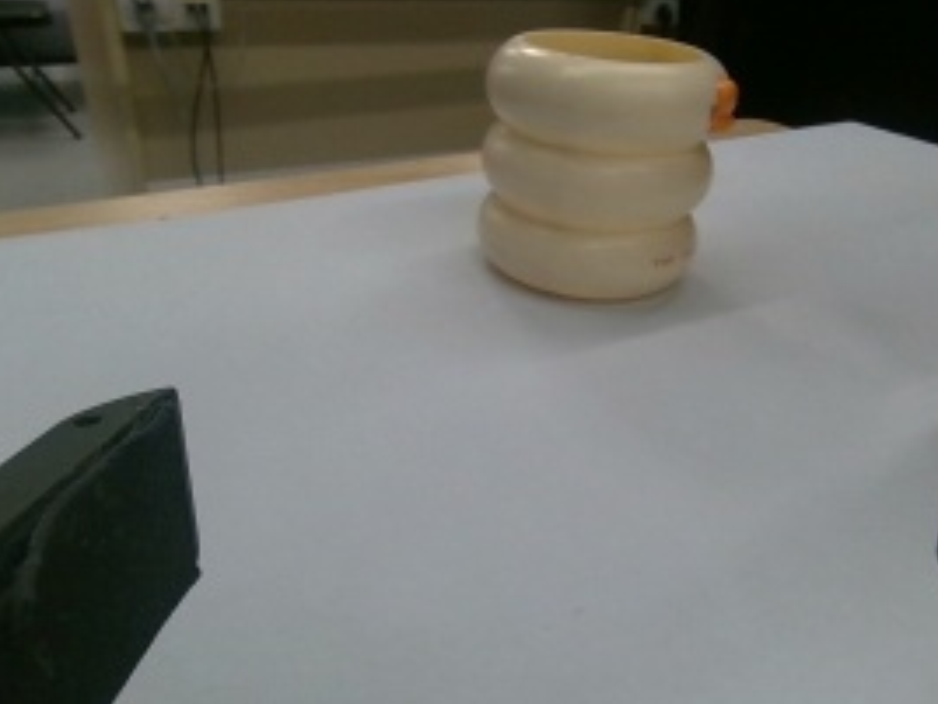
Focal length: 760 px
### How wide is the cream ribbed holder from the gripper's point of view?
Around 3.8 in across.

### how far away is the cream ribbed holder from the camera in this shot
I'd estimate 11.3 in.

